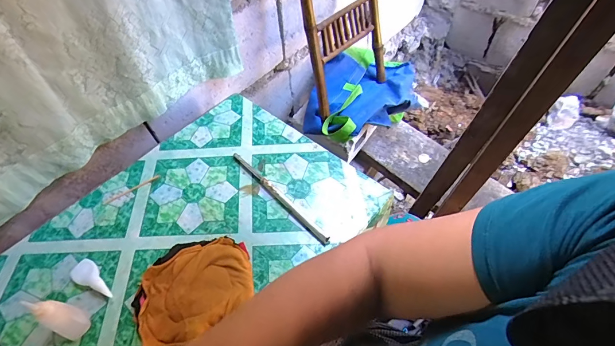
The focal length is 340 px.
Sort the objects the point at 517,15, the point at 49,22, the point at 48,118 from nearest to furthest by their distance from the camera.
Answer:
the point at 49,22 < the point at 48,118 < the point at 517,15

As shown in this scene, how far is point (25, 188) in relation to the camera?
556 millimetres

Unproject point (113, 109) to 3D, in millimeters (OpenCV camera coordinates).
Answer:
(-351, -115, 616)

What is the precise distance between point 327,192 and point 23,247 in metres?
0.48

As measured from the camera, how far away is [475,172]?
66.0 cm

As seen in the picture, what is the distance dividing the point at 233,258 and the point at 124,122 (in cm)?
35.9

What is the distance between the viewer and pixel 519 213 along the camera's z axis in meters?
0.25

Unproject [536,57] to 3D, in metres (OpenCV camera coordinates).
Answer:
(0.318, -0.160, 0.474)

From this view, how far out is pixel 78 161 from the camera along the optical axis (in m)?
0.60

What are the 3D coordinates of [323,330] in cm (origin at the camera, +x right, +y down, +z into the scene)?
(1.5, 15.0, 32.3)

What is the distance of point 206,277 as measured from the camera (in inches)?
18.83

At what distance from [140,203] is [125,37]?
276mm

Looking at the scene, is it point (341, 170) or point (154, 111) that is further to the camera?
point (154, 111)

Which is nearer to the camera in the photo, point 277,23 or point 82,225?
point 82,225

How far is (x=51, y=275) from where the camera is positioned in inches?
19.82

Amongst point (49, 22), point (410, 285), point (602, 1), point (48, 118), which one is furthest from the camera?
point (48, 118)

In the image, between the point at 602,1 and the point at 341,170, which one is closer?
the point at 602,1

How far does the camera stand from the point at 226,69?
2.461 ft

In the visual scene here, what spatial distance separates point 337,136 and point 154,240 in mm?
480

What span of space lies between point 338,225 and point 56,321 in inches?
14.99

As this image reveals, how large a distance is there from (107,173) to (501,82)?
0.74 metres

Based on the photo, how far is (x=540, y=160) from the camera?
1161mm

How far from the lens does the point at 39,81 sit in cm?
51.0
